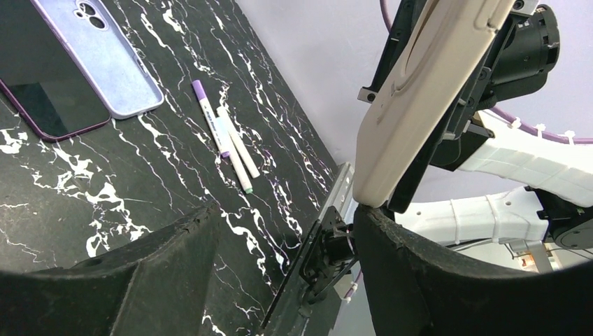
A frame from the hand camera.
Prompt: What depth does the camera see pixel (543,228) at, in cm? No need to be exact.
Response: About 40 cm

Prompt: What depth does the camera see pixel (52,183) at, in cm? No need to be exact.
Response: About 26 cm

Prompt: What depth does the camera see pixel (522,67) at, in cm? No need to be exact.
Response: About 25 cm

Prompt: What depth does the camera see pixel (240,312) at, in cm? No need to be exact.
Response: About 37 cm

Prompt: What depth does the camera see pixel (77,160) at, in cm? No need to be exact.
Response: About 29 cm

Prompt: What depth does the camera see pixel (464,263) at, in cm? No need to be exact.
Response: About 7 cm

